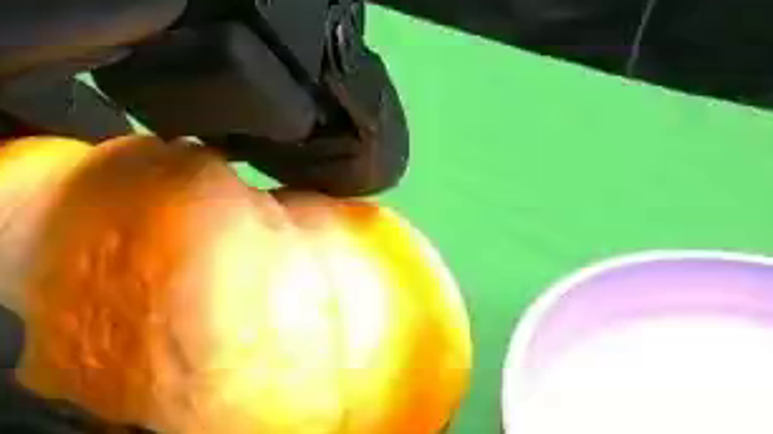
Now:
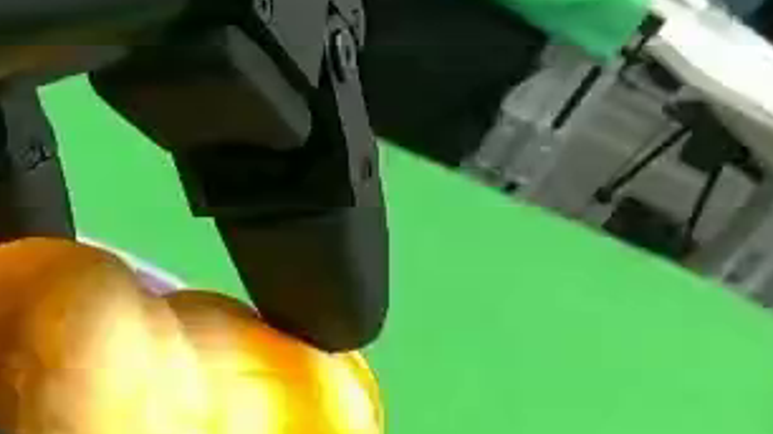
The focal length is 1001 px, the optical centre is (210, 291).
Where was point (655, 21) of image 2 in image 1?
out of view
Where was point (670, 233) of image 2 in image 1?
out of view
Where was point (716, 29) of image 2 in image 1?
out of view
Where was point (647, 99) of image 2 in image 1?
out of view
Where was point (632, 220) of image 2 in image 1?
out of view
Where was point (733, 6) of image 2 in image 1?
out of view
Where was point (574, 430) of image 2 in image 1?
out of view
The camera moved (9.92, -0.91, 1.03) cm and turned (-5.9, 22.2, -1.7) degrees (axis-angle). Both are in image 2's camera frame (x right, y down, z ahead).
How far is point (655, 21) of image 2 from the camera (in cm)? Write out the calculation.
Same point in image 1: out of view, so can't triangulate
Depth by eye ≈ 87.8 cm
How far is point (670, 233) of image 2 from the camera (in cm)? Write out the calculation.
Same point in image 1: out of view, so can't triangulate
Depth by eye ≈ 284.0 cm
